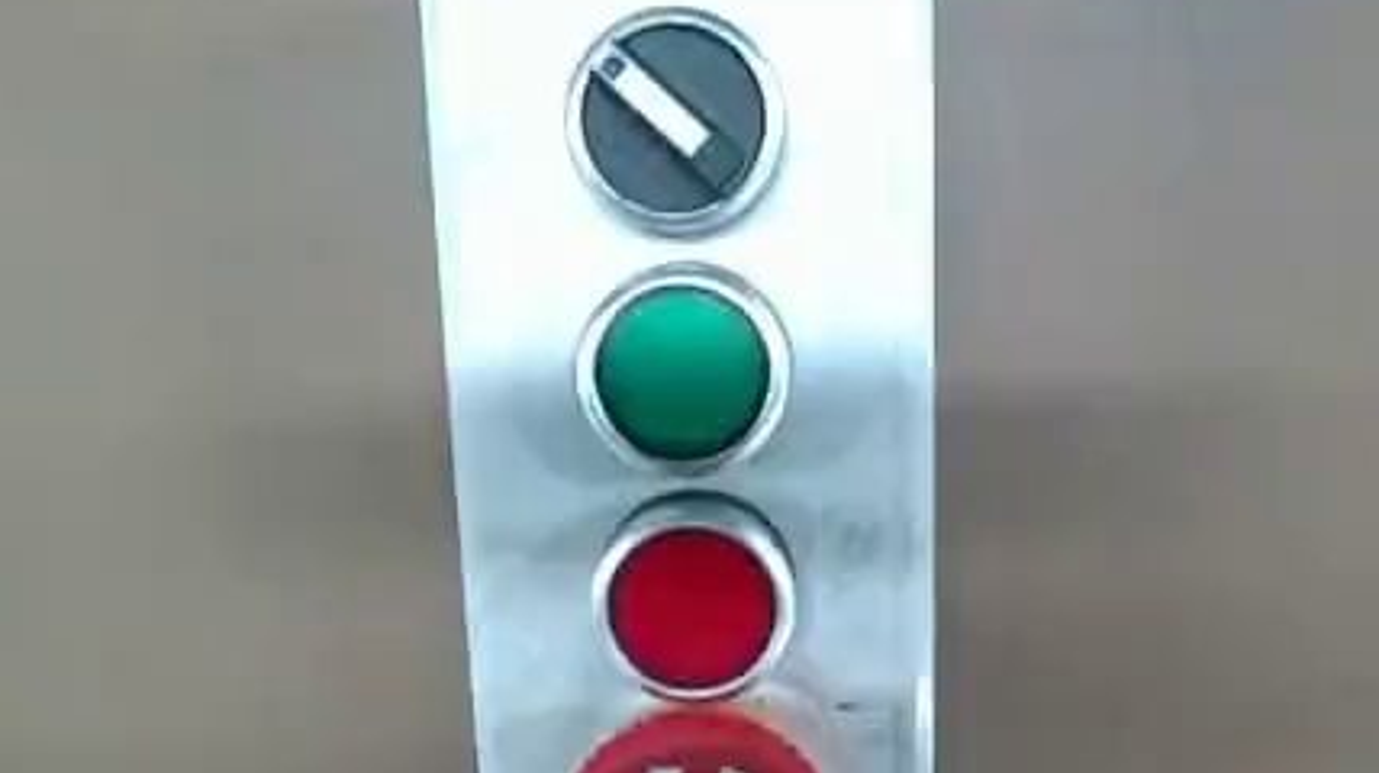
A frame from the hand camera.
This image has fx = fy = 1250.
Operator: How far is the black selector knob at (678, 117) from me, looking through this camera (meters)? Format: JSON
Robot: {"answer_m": 0.164}
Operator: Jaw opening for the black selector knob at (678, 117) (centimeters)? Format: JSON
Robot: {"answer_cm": 2.6}
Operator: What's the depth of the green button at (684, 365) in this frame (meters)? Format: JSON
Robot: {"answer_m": 0.172}
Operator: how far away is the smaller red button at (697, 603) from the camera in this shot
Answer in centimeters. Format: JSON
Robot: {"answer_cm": 17.5}
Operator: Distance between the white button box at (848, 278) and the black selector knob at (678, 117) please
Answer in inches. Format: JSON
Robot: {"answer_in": 1.3}
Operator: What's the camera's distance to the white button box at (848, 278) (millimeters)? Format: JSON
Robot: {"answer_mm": 177}
